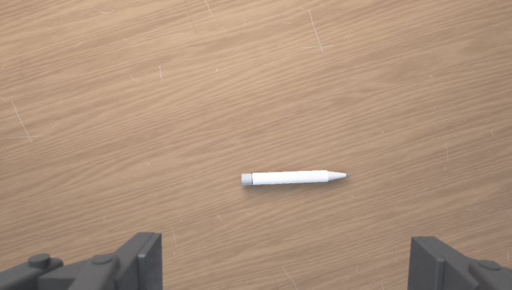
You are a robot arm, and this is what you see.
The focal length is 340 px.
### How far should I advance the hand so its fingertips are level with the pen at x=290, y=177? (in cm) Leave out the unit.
15.9

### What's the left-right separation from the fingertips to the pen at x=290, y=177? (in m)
0.018 right

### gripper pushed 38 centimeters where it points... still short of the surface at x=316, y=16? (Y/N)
N.

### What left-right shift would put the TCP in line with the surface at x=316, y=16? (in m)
0.036 right

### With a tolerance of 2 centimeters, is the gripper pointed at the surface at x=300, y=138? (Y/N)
N.

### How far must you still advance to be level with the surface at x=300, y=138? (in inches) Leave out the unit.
6.6

